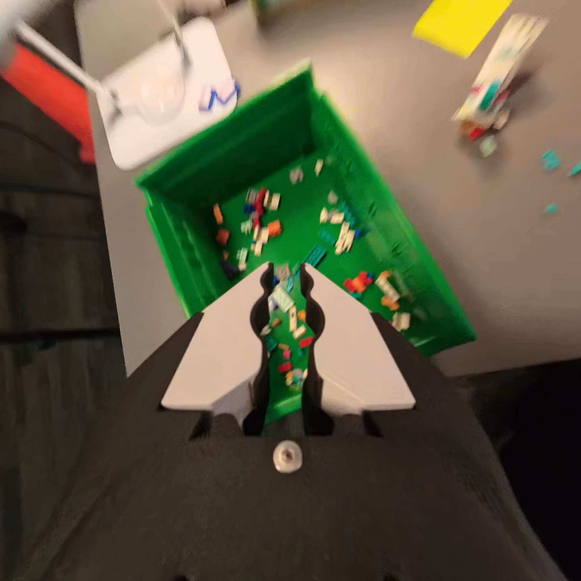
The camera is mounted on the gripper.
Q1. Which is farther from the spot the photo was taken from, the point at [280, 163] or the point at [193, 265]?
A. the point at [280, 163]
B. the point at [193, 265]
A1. A.

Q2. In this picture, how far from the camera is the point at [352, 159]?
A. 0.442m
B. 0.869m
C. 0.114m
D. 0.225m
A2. D.

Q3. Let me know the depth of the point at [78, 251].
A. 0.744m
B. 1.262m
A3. B.

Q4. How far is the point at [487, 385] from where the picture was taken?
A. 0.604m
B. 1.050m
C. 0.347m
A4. C.

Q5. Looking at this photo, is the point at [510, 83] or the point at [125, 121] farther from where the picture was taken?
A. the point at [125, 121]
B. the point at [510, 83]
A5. A.

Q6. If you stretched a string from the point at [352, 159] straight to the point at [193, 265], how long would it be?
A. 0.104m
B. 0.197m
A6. B.

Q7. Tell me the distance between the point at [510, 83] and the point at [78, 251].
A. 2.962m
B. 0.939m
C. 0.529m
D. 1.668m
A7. D.

